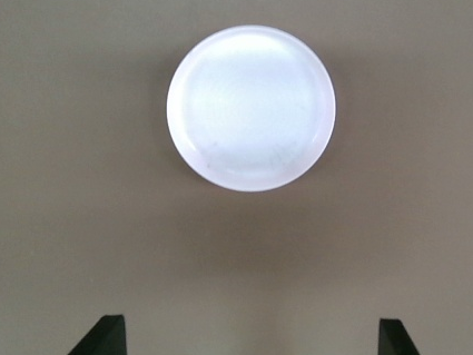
Measured across, the pink plate comes to 186 mm.
